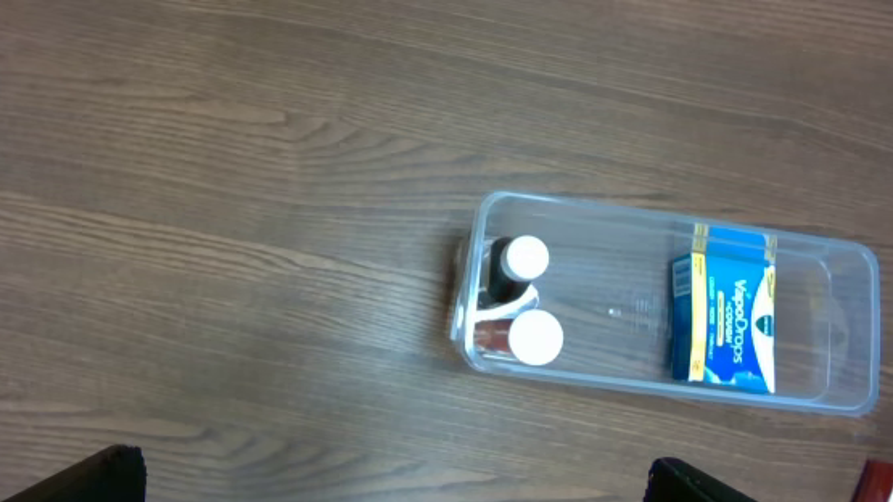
Input: Lateral shift needed to align the end effector with the container at (604, 290)?
a: 19.5 centimeters right b: 19.5 centimeters left
Output: a: 19.5 centimeters right
Input: how far do the fingers have to go forward to get to the container at (604, 290)
a: 36.3 centimeters b: 21.9 centimeters
Output: a: 36.3 centimeters
